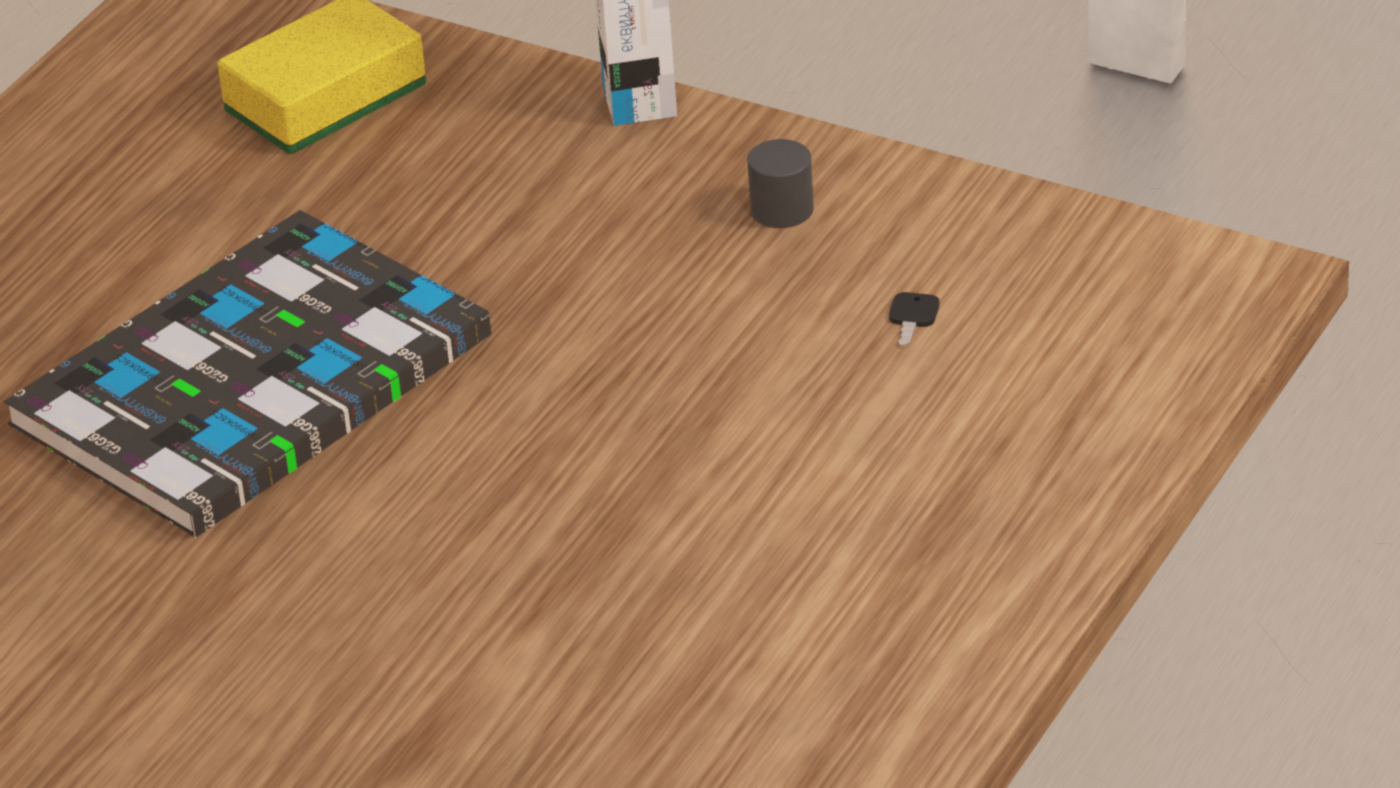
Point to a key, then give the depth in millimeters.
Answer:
(913, 313), 2736 millimeters

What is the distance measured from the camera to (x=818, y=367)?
270.7cm

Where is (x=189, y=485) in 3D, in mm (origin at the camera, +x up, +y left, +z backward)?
(-52, 290, -2628)

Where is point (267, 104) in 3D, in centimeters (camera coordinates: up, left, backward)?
(18.1, 27.0, -289.6)

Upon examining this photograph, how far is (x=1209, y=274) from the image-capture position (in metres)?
2.75

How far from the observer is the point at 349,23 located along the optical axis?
2947 mm

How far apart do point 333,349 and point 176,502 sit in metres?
0.16

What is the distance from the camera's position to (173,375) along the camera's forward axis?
2.71 meters

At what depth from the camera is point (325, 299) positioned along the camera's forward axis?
9.045ft

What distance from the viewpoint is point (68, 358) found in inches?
108.48

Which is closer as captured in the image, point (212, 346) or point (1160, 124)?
point (212, 346)

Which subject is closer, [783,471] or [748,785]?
[748,785]

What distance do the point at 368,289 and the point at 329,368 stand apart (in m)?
0.08

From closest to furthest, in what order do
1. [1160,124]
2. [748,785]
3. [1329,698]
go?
1. [748,785]
2. [1329,698]
3. [1160,124]

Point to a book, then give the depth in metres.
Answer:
(247, 371), 2.707 metres

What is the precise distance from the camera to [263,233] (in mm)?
2812

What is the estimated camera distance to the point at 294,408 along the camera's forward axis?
8.783ft

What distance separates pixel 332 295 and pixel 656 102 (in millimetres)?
270

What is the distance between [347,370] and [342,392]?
0.02m
